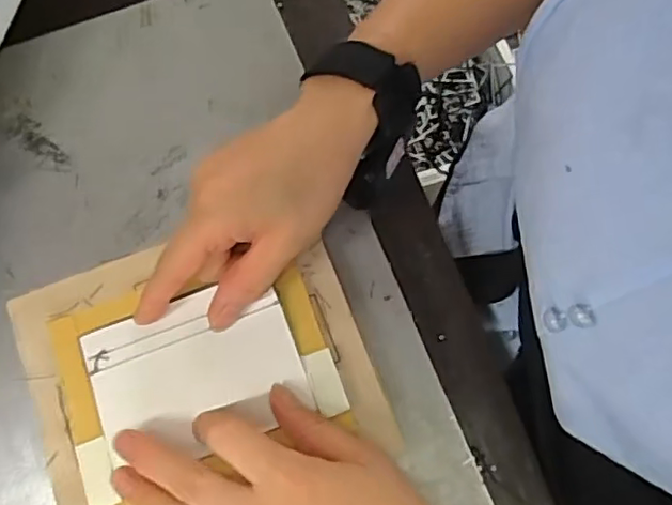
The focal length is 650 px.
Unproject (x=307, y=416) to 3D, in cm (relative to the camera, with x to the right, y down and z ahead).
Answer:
(-1.4, 8.2, 32.9)

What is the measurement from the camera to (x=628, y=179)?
26.4 cm

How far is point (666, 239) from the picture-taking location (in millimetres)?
256

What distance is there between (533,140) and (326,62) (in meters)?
0.117

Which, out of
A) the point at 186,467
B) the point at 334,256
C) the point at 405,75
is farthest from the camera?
the point at 334,256

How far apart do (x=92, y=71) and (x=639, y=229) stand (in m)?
0.344

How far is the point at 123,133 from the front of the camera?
0.418m

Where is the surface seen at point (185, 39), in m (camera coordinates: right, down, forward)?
(-0.102, -0.144, 0.434)

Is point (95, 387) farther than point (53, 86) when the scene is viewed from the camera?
No

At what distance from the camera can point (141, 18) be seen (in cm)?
43.7

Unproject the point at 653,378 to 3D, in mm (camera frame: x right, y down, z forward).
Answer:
(132, 52, 269)

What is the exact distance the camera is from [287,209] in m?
0.326

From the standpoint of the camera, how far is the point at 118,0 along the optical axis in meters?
0.474

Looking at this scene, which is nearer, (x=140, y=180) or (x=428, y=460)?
(x=428, y=460)

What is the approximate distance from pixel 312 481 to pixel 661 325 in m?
0.163

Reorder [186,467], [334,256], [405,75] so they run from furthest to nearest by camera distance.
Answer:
[334,256], [405,75], [186,467]

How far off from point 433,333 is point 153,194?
0.648 ft

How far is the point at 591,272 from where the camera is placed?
0.286m

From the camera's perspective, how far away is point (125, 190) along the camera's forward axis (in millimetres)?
409

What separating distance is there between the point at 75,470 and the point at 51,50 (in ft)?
0.868

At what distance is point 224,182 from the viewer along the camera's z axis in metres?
0.312

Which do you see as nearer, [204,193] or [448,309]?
[204,193]

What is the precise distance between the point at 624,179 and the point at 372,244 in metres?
0.168
